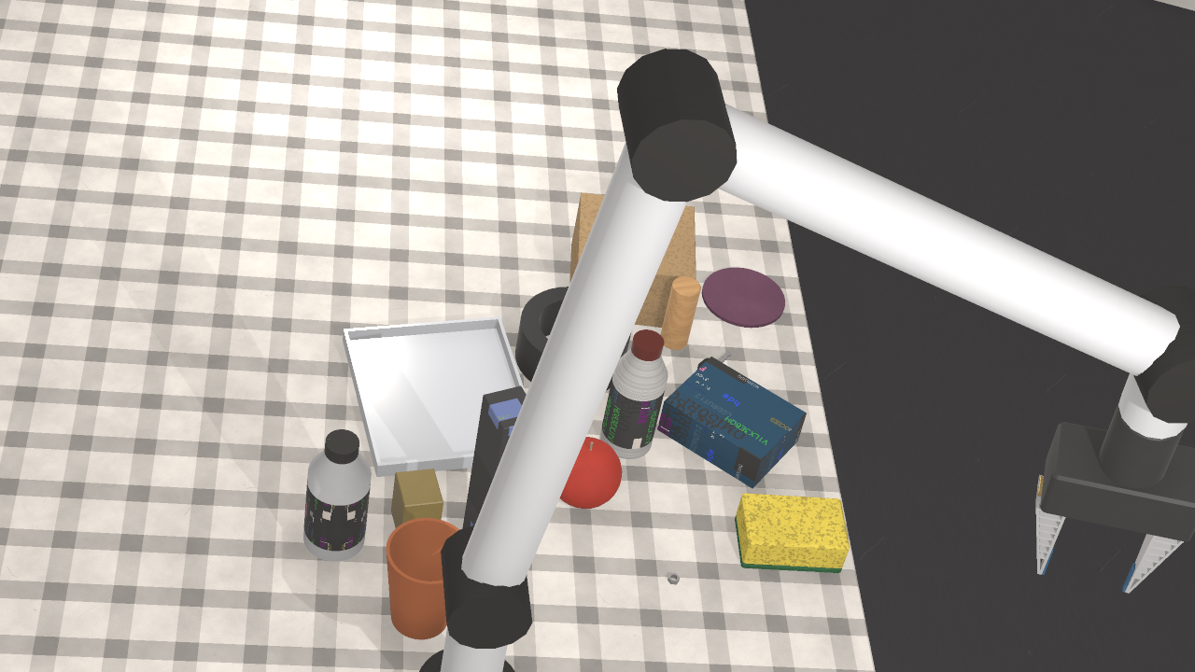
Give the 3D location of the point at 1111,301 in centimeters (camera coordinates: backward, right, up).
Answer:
(-138.6, 36.0, 2.4)

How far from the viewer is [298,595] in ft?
5.828

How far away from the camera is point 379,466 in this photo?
1.881 meters

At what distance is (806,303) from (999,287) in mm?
1886

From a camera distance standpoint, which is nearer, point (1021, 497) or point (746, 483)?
point (746, 483)

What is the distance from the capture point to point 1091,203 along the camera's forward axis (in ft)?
11.642

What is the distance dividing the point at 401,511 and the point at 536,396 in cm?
41.5

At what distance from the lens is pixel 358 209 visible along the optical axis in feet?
7.105

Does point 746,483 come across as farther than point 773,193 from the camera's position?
Yes

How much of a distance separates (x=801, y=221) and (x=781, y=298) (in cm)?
84.5

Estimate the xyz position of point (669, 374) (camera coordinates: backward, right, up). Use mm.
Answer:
(-2052, 75, -40)

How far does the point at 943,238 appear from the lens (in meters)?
1.333

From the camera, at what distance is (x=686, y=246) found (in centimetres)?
208.5

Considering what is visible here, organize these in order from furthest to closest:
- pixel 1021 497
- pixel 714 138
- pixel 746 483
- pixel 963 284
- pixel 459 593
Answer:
pixel 1021 497 > pixel 746 483 > pixel 459 593 > pixel 963 284 > pixel 714 138

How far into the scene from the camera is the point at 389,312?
6.748 feet

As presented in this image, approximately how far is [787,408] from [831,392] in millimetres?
1132

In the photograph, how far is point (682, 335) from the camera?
2.065 m
